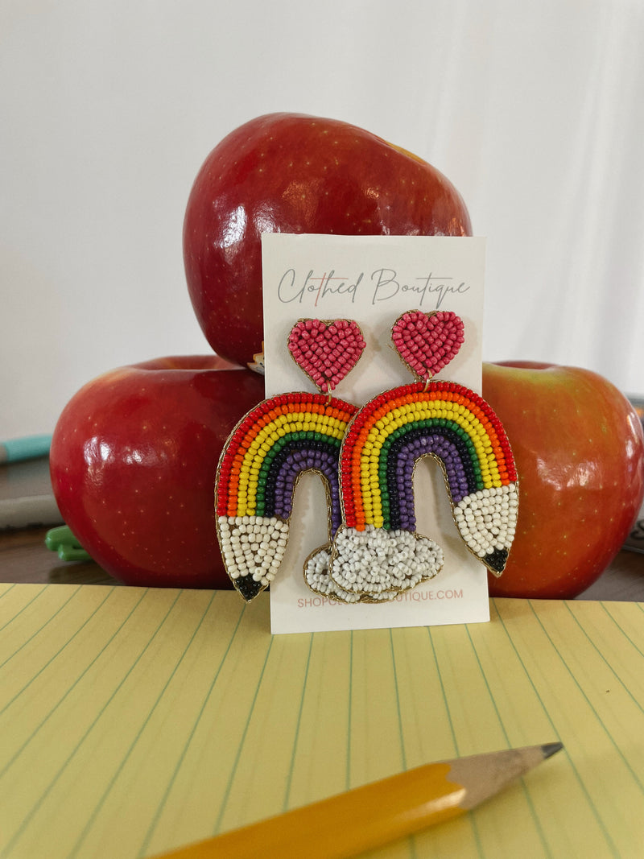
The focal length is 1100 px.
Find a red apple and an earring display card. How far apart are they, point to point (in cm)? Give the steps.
Red apple: at (296, 201), depth ≈ 26.3 cm
Earring display card: at (378, 368), depth ≈ 25.7 cm
Difference in the image plane ≈ 4.5 cm
Depth difference = 26.3 - 25.7 = 0.6 cm
Straight-line distance = sqrt(difference in the image plane^2 + depth difference^2) = sqrt(4.5^2 + 0.6^2) = 4.5 cm
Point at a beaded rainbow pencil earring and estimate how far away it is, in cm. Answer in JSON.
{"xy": [395, 457], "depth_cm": 25.0}
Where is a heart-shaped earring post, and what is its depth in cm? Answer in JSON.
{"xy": [325, 349], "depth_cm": 24.8}
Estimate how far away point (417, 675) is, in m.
0.235
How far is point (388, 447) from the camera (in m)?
0.249
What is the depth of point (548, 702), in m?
0.225
